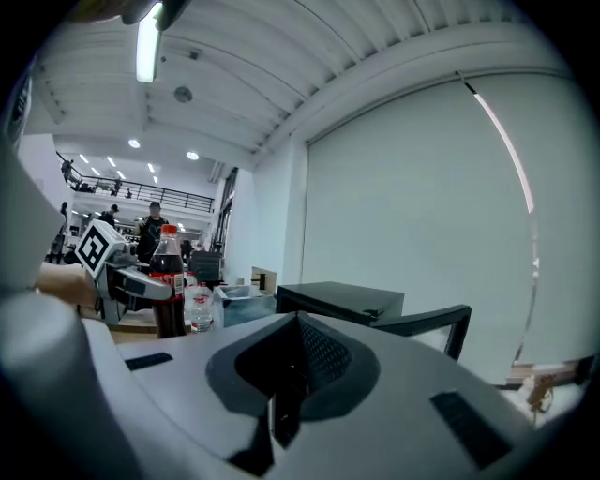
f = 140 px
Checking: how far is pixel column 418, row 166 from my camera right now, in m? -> 0.690
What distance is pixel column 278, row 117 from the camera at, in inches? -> 57.7
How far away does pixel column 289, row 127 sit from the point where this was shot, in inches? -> 56.7
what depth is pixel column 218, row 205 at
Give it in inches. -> 212.3
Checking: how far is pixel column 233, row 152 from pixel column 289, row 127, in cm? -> 107.2
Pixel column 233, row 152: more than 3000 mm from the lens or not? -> No.
